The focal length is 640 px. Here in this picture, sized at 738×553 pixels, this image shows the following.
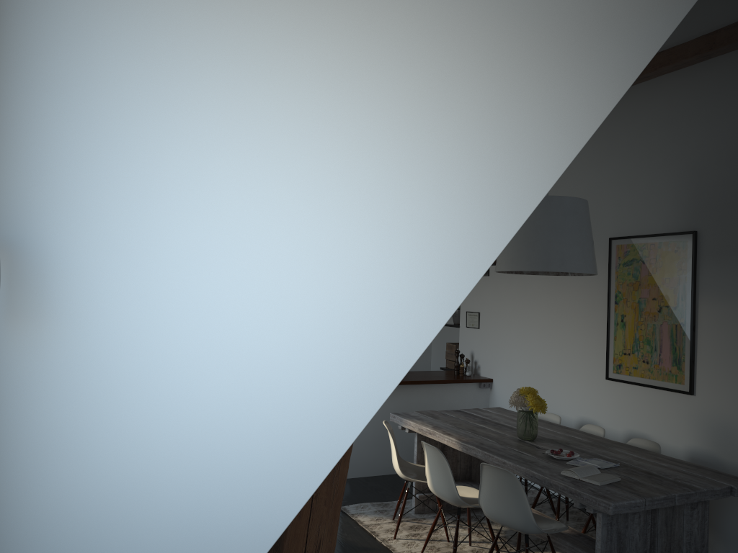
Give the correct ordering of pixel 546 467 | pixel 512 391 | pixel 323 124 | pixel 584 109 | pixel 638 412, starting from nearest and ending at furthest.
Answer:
1. pixel 323 124
2. pixel 584 109
3. pixel 546 467
4. pixel 638 412
5. pixel 512 391

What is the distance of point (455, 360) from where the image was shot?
296 inches

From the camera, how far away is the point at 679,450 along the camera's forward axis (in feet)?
15.3

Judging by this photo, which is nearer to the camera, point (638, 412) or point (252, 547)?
point (252, 547)

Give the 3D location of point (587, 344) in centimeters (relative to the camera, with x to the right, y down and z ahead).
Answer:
(189, 59, 553)

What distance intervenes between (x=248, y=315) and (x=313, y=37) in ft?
1.70

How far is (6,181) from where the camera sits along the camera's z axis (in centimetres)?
96

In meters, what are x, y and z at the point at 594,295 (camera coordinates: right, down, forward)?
(1.94, 0.16, 5.49)

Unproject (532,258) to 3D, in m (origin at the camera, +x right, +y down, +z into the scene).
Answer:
(1.08, -0.12, 4.20)

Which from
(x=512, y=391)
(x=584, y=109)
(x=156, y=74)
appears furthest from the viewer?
(x=512, y=391)

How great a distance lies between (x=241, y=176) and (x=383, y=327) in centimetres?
39

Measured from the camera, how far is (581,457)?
4.02 meters

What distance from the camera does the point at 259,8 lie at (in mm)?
1124

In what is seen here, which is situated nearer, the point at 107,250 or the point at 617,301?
the point at 107,250

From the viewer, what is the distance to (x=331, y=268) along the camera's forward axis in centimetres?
118

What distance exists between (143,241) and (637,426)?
484 centimetres

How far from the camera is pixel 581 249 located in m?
4.21

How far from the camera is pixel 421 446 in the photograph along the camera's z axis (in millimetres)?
5153

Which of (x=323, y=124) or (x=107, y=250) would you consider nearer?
(x=107, y=250)

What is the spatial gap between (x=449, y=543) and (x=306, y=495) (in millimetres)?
3773

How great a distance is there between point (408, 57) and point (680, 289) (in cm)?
412

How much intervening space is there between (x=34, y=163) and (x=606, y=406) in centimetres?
516

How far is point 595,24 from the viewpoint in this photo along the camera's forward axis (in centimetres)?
146
